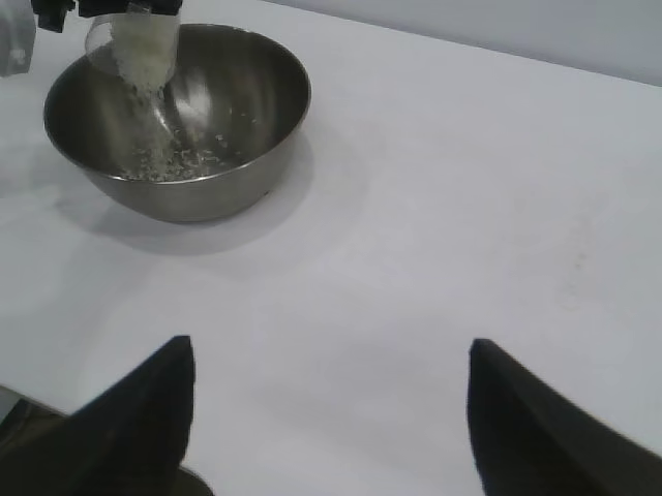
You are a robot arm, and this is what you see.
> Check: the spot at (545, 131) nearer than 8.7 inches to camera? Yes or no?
no
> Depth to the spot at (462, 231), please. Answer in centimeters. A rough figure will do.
33 centimeters
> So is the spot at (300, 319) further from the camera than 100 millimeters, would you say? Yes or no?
yes
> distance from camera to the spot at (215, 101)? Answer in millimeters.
373 millimeters
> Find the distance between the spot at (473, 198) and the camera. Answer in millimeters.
353 millimeters
